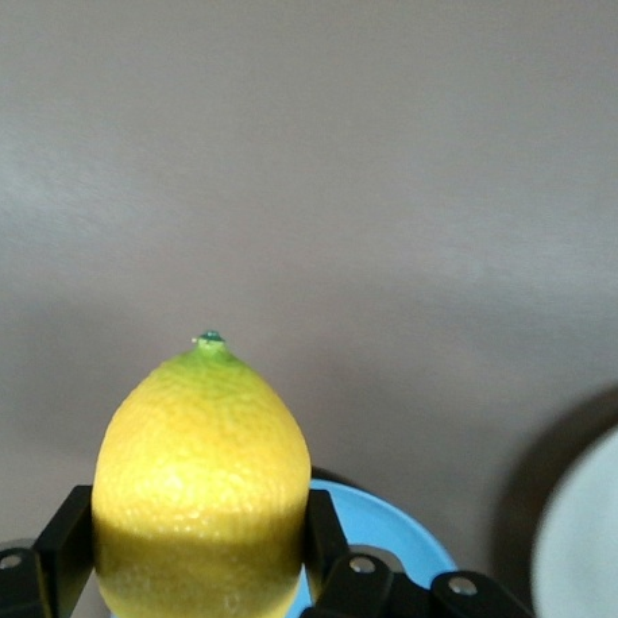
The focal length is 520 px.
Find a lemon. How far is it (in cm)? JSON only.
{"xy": [201, 489], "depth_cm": 12.0}
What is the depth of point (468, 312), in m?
0.28
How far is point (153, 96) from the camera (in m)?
0.27
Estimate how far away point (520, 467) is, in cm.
29.4
